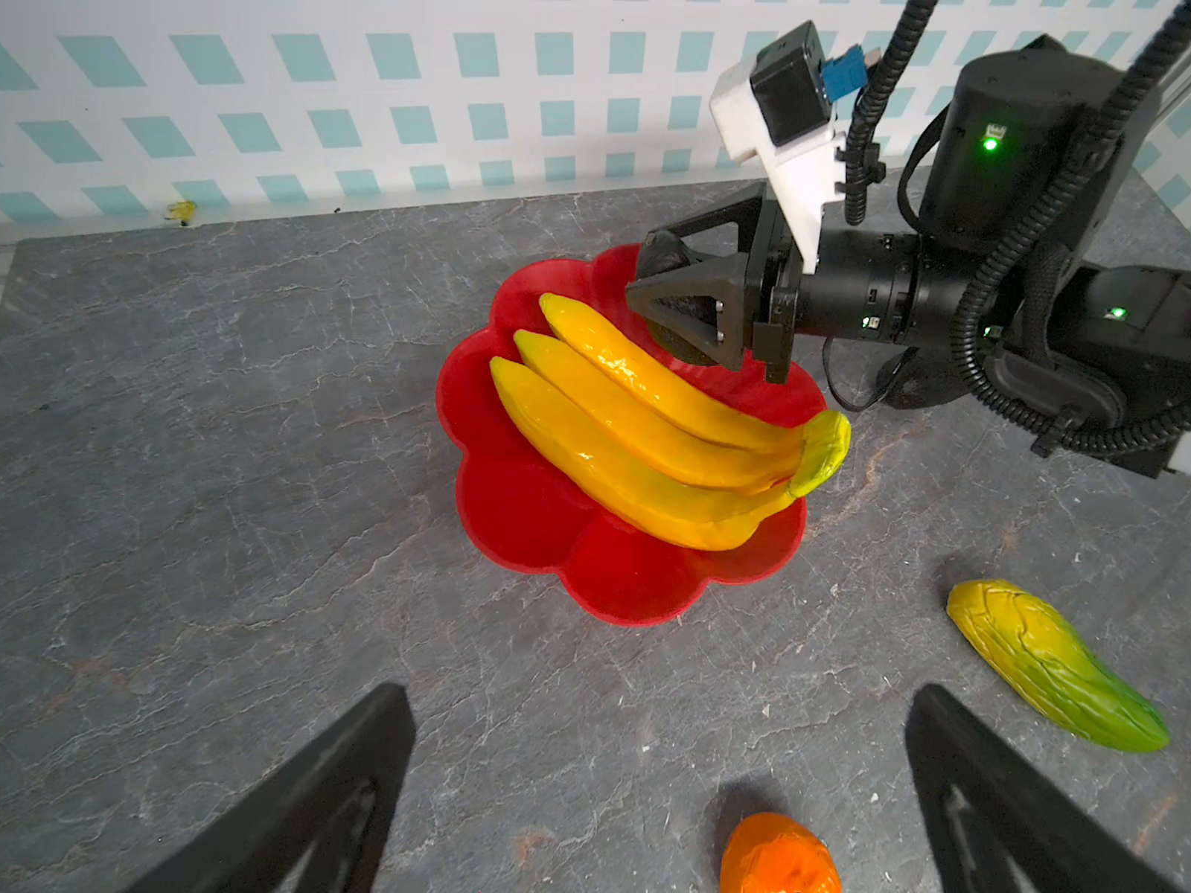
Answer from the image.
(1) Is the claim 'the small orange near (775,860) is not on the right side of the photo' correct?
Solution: no
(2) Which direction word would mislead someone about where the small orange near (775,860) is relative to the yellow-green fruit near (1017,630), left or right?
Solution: right
